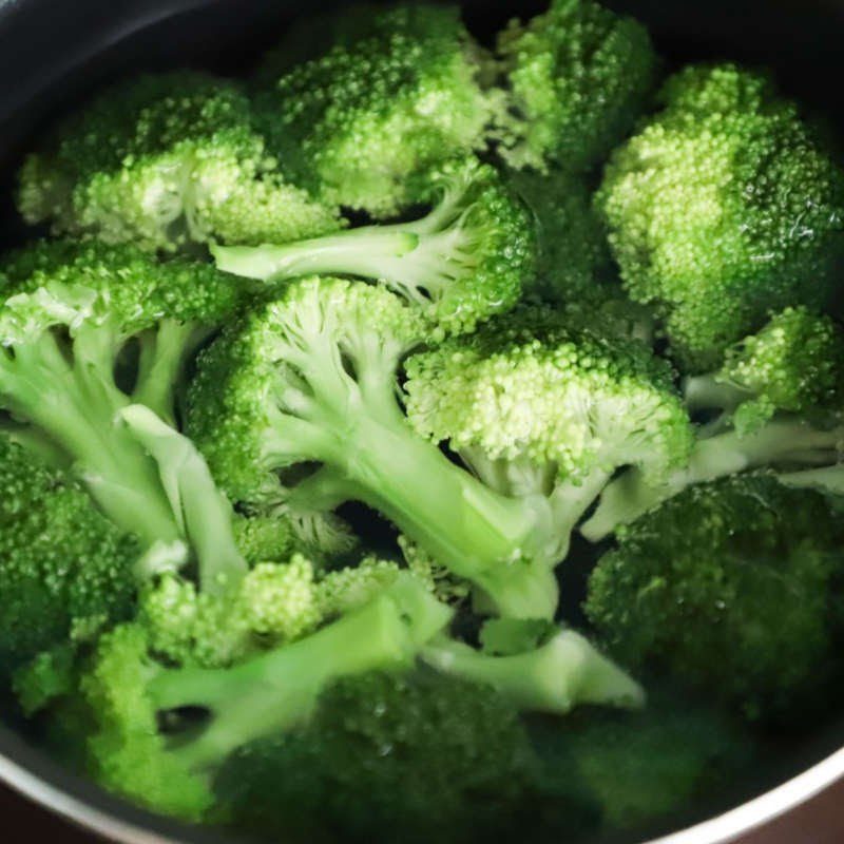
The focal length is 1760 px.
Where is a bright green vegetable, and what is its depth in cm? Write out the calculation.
Position in the image: (167, 169)
Edge pixels: (27, 159), (338, 213)
Size in the image = sqrt((338 - 27)^2 + (213 - 159)^2) = 316 px
Physical size: about 6.4 cm
Depth = focal length * physical size / size in the image = 1760 * 6.4 / 316 = 35.6 cm
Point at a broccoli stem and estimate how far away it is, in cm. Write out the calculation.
Position in the image: (298, 672)
Edge pixels: (173, 750), (441, 605)
Size in the image = sqrt((441 - 173)^2 + (750 - 605)^2) = 305 px
Physical size: about 5.3 cm
Depth = focal length * physical size / size in the image = 1760 * 5.3 / 305 = 30.6 cm
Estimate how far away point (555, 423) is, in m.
0.323
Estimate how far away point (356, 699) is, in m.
0.303
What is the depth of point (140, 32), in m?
0.396
